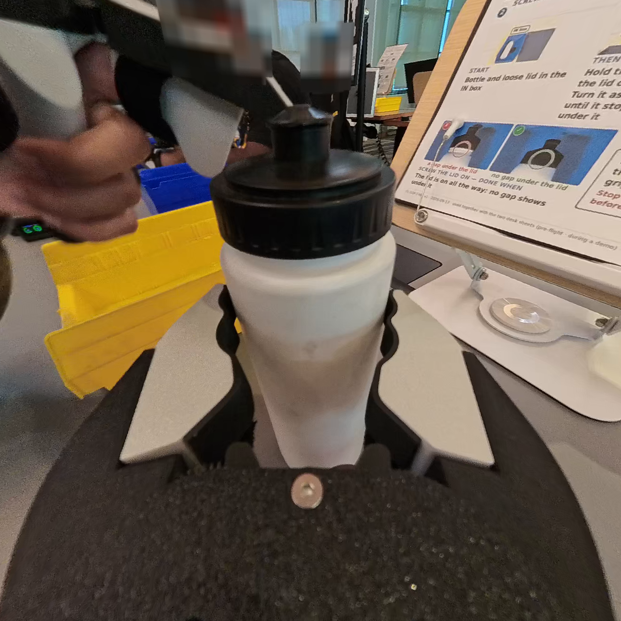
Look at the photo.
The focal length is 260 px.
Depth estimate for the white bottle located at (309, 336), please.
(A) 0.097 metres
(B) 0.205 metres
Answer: A
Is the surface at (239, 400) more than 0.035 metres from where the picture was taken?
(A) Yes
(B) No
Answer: A
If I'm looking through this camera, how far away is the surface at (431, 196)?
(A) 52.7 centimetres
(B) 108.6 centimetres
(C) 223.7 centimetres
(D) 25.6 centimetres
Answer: D
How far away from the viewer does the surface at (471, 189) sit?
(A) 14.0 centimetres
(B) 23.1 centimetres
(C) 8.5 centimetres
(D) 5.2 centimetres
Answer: B
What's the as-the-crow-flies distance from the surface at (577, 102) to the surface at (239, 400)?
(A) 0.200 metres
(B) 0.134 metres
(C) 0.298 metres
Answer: C
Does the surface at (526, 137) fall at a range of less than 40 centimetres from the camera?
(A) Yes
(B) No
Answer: A
